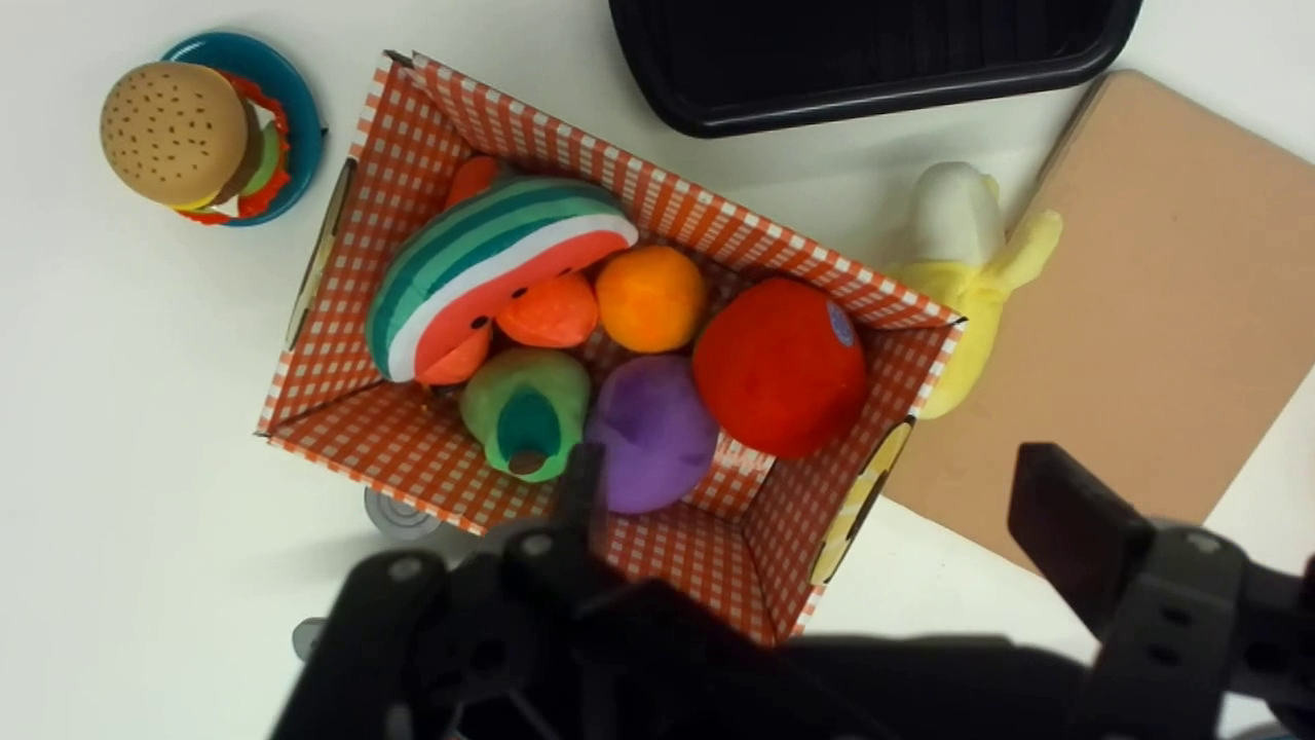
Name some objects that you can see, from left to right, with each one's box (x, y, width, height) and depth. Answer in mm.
- toy hamburger: [101, 62, 189, 162]; 344 mm
- blue plate: [162, 32, 162, 194]; 385 mm
- red checkered box: [258, 53, 701, 590]; 405 mm
- watermelon plush toy: [366, 176, 272, 206]; 306 mm
- green avocado plush: [459, 347, 132, 135]; 347 mm
- orange plush toy: [495, 272, 104, 76]; 363 mm
- purple plush toy: [586, 356, 133, 158]; 356 mm
- orange plush toy: [595, 246, 112, 108]; 367 mm
- black plastic tray: [609, 0, 532, 138]; 387 mm
- red plush toy: [692, 279, 175, 179]; 325 mm
- brown cardboard: [885, 72, 430, 494]; 400 mm
- yellow banana plush: [888, 162, 174, 256]; 354 mm

